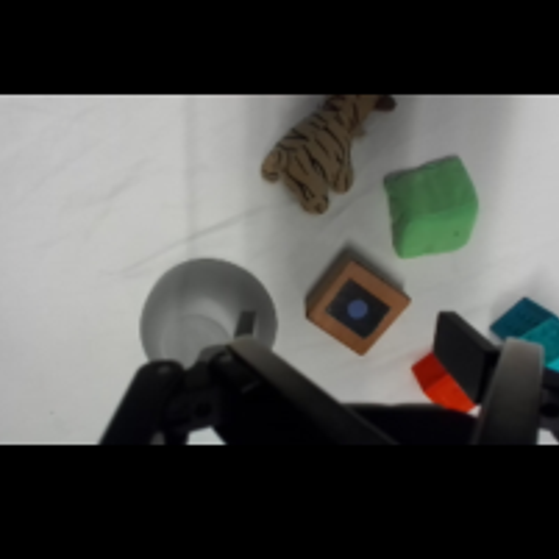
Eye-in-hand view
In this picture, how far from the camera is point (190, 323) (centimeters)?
Roughly 37.5 cm.
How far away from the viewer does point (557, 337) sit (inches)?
Roughly 14.1 in.
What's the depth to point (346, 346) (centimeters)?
I'd estimate 40.9 cm.
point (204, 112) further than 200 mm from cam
Yes
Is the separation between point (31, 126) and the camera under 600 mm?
Yes
